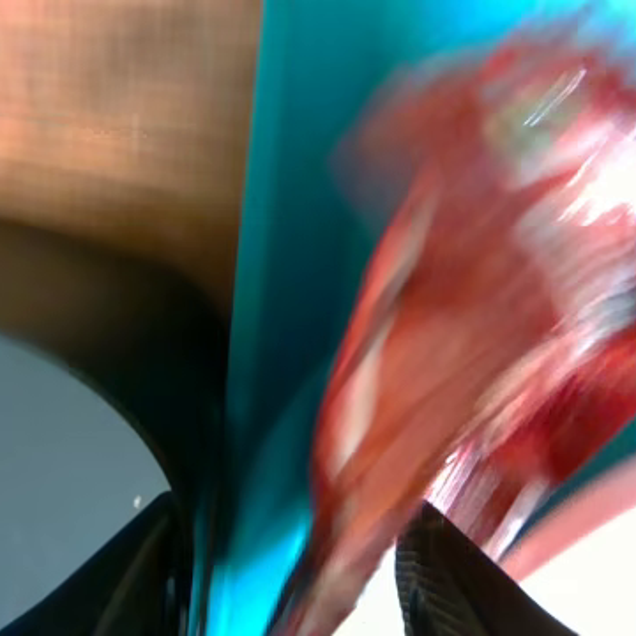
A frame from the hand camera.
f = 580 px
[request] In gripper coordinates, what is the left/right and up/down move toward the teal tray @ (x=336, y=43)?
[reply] The gripper should go 0.7 cm to the right and 7.2 cm up.
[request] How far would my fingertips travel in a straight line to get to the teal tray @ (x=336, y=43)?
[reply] 7.4 cm in a straight line.
